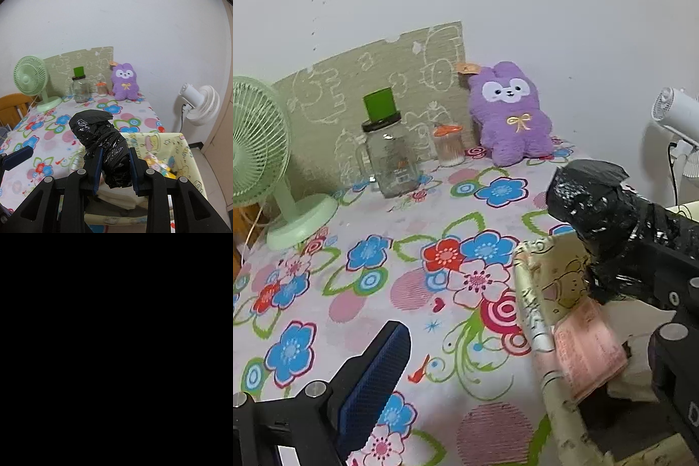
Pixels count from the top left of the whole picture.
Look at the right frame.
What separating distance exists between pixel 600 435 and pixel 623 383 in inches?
2.13

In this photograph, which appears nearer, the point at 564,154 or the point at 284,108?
the point at 284,108

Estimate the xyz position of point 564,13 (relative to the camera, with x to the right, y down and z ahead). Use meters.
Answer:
(0.193, -0.493, 0.545)

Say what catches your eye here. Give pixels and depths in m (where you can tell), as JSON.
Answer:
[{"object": "small orange-capped jar", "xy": [448, 146], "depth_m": 0.595}, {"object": "basket", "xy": [549, 361], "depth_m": 0.133}, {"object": "green lid", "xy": [380, 105], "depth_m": 0.485}, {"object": "roll", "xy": [600, 209], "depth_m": 0.114}, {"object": "purple plush bunny", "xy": [512, 112], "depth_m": 0.536}, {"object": "green fan", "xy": [240, 148]}]

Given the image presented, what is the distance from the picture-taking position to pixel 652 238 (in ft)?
0.36

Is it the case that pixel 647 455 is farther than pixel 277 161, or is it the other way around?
pixel 277 161

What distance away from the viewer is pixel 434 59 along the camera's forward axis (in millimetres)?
576

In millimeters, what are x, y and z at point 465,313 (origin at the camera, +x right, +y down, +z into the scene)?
(-2, 80, 303)

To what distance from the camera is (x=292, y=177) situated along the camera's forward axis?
643 mm

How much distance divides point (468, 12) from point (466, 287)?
546mm

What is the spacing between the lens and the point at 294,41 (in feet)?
1.61

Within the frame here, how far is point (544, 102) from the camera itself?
2.157 feet

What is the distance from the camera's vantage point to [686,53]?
0.60 meters

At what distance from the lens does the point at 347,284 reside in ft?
1.28

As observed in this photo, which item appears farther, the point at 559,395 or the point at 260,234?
the point at 260,234

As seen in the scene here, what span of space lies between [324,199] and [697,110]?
84.0cm

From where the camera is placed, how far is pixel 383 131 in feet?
1.65

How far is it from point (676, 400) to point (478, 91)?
601 mm
